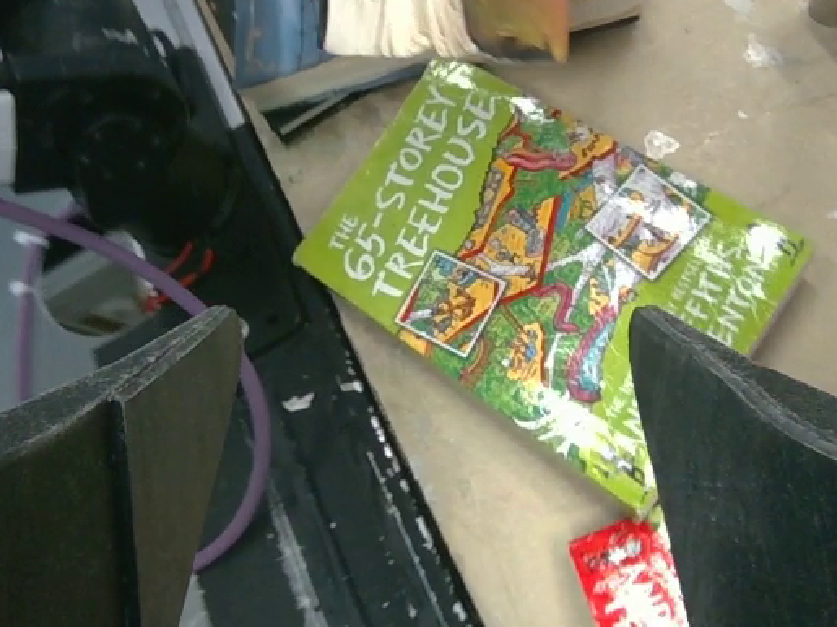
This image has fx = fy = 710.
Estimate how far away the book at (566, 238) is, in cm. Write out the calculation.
True span ≈ 12.7 cm
Edges: (465, 386), (629, 148)
Span in pixels = √((629 − 465)² + (386 − 148)²) = 289 px
Depth = focal length × true span ÷ span in pixels = 710 × 12.7 ÷ 289 = 31.2 cm
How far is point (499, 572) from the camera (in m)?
0.304
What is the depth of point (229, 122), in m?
0.411
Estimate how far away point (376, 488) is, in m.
0.326
